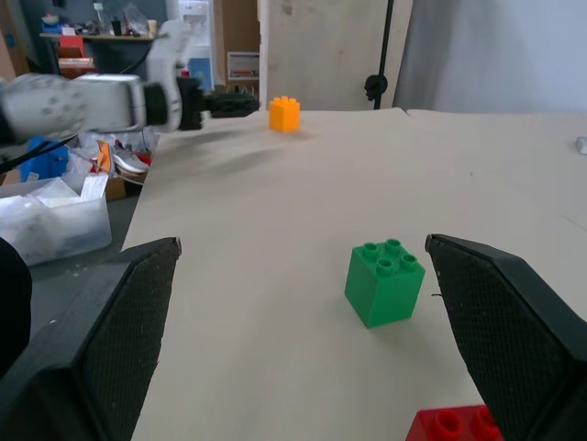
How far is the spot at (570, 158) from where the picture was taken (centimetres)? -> About 48.1 centimetres.
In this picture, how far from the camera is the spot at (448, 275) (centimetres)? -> About 9.2 centimetres.
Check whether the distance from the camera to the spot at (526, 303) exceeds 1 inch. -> Yes.
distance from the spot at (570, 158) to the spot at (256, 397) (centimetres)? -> About 52.8 centimetres.
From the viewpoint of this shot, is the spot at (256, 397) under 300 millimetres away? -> Yes.
